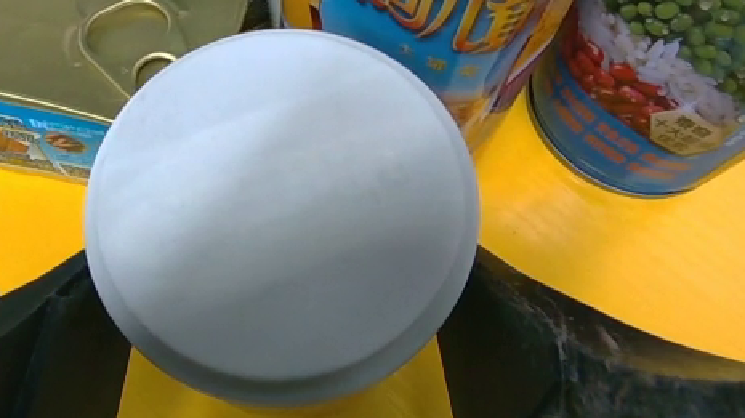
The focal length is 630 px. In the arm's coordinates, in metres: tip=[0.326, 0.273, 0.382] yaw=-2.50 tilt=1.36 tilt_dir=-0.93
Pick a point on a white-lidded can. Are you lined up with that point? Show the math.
White-lidded can: at (281, 215)
Where the gripper would land, going straight down: (286, 236)
Gap right in the picture ≈ -0.001 m
Gap up in the picture ≈ -0.016 m (as if seen from straight overhead; perspective puts the point's pixel above the landing spot)
Picture right, in the arm's axes = (cos(yaw), sin(yaw)) = (cos(-2.50), sin(-2.50)) = (-0.801, -0.598)
Picture up, in the arm's axes = (-sin(yaw), cos(yaw)) = (0.598, -0.801)
Move = gap right * picture right + gap up * picture up = -0.001 * (-0.801, -0.598) + (-0.016) * (0.598, -0.801) = (-0.009, 0.013) m
Goal = tip + move = (0.326, 0.273) + (-0.009, 0.013) = (0.317, 0.286) m
Distance to move = sqrt((-0.009)^2 + 0.013^2) = 0.016 m
Lined up (within 0.02 m)? 0.016 < 0.02, so yes
